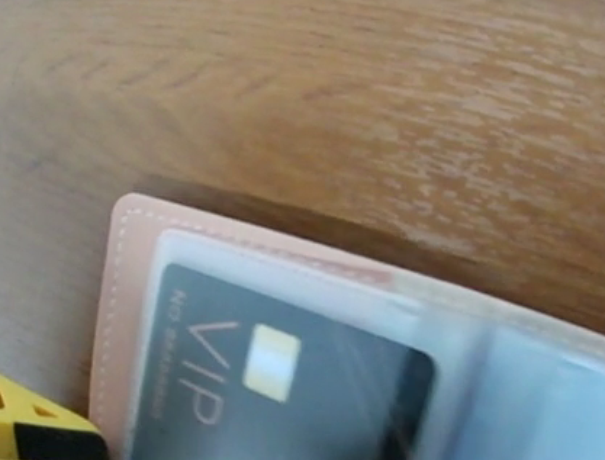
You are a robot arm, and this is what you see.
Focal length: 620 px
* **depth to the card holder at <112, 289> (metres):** 0.128
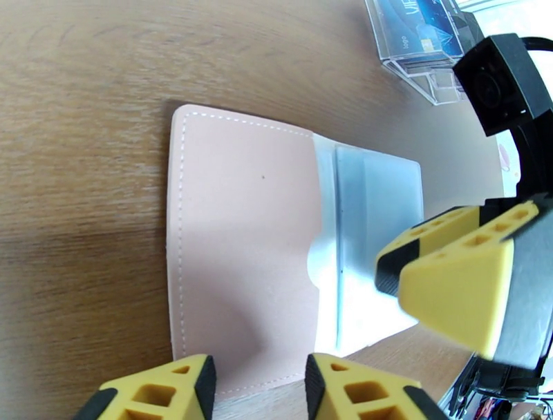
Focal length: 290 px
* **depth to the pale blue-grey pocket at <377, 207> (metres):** 0.138
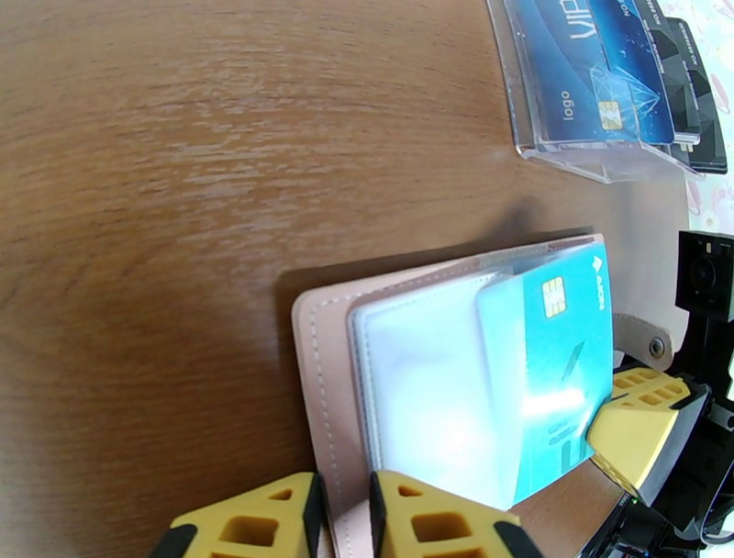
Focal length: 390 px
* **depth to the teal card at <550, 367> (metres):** 0.105
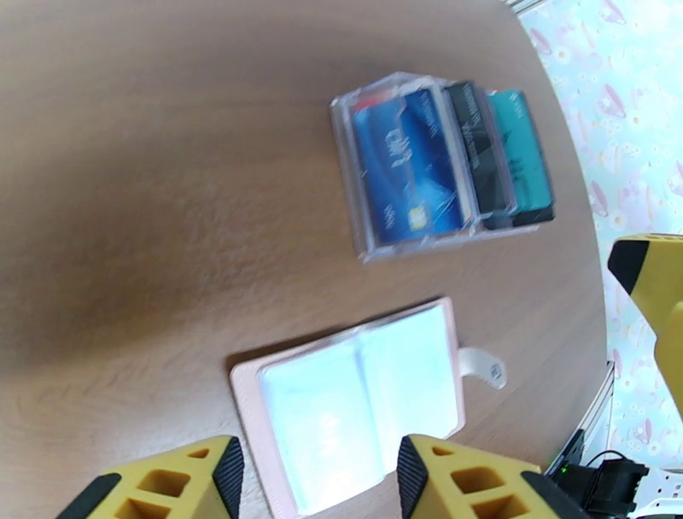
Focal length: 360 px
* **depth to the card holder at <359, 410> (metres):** 0.196
